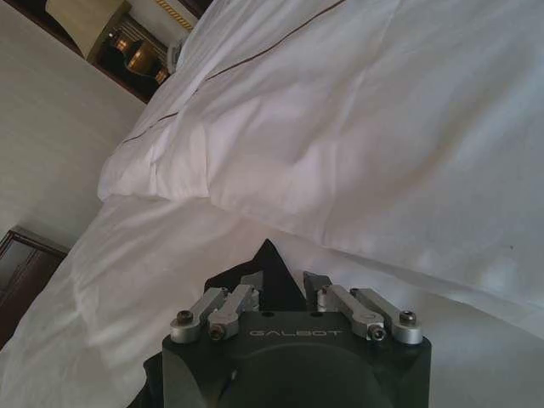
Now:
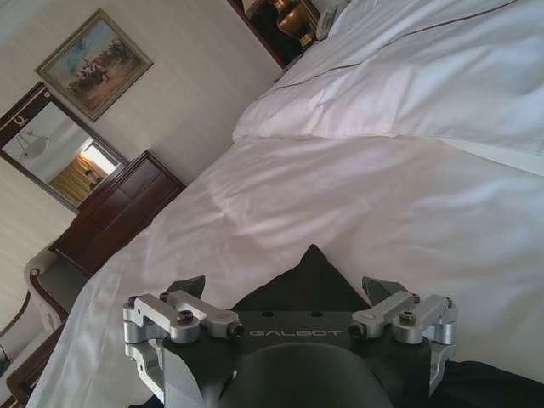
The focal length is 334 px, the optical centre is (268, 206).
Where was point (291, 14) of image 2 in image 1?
[137, 54]
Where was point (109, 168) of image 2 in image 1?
out of view
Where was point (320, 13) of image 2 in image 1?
[167, 48]
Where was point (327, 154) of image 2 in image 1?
[168, 222]
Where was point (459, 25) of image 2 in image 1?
[243, 69]
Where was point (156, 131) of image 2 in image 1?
[21, 203]
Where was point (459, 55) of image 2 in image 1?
[238, 110]
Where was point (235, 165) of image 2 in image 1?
[94, 239]
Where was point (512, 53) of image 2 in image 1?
[280, 106]
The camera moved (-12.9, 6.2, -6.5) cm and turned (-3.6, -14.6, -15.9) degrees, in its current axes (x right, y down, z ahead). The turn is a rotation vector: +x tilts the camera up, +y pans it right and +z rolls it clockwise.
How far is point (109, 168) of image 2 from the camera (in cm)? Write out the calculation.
Same point in image 1: out of view, so can't triangulate
Estimated depth ≈ 321.2 cm
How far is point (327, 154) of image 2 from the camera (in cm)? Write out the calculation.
Same point in image 1: (168, 222)
Lens distortion: small
Without the rotation = (168, 222) rotated by (3.6, 14.6, 15.9) degrees = (257, 186)
Disparity in x = 257 - 327 = -70 px
Pixels from centre = 257 - 268 = -11 px
Depth = (focal length * move right - pixels from centre * move ahead) / disparity = (334 * (-12.9) - (-11) * (-6.5)) / (-70) = (-4308.6 - 71.5) / (-70) = -4380.1 / (-70) = 62.6 cm
